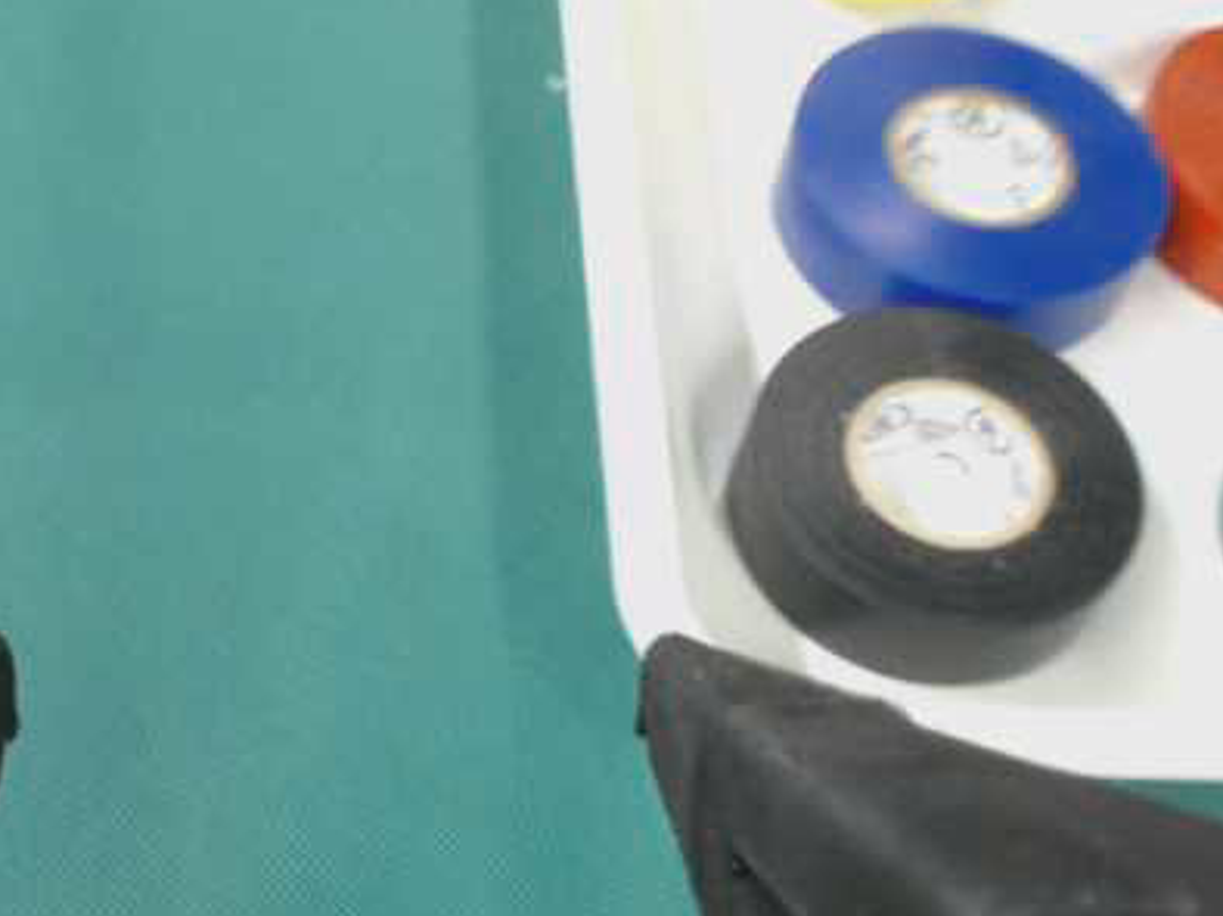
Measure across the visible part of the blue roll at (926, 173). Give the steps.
Real size ≈ 7.3 cm
Edges: (790, 148), (1166, 217)
Size in the image = sqrt((1166 - 790)^2 + (217 - 148)^2) = 382 px
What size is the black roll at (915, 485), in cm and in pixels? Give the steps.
Real size ≈ 6.6 cm
Edges: (767, 386), (1090, 602)
Size in the image = sqrt((1090 - 767)^2 + (602 - 386)^2) = 389 px
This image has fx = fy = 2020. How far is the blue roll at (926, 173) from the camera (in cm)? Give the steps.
Distance = focal length * real size / size in the image = 2020 * 7.3 / 382 = 38.6 cm
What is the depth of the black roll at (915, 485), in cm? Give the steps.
Distance = focal length * real size / size in the image = 2020 * 6.6 / 389 = 34.3 cm
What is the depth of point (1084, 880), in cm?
9.6
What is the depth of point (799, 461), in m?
0.352
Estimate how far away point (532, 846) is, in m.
0.330
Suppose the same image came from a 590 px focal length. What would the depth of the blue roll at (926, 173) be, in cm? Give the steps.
Distance = focal length * real size / size in the image = 590 * 7.3 / 382 = 11.3 cm
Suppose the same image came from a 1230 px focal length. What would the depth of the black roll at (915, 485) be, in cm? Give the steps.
Distance = focal length * real size / size in the image = 1230 * 6.6 / 389 = 20.9 cm
